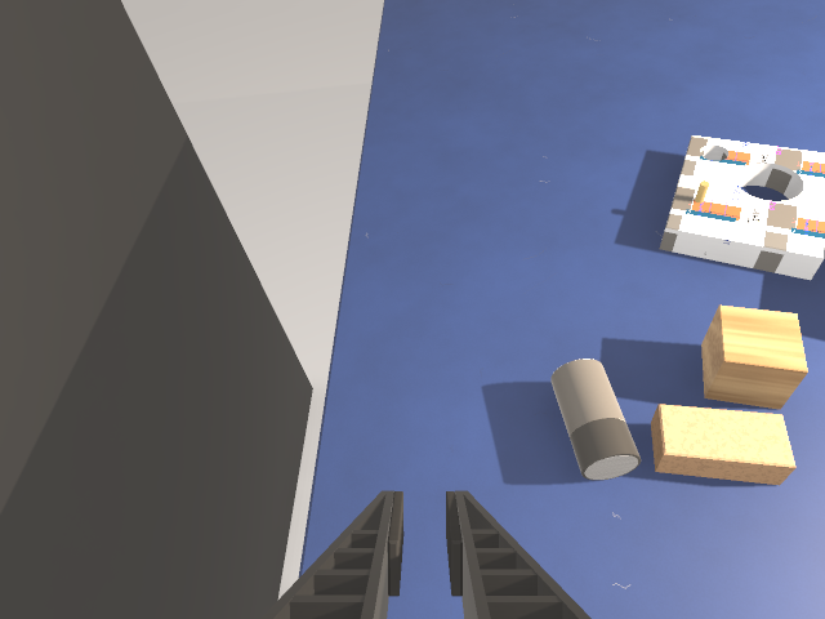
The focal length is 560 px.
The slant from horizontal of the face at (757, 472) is 90°.
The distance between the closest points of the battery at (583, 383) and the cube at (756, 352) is 5 centimeters.
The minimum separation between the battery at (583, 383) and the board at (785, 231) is 11 centimeters.
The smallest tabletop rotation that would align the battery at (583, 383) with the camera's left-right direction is 83°.
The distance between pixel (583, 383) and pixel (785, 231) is 16 centimeters.
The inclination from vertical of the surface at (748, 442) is 90°.
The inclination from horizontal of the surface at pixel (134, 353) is 90°.
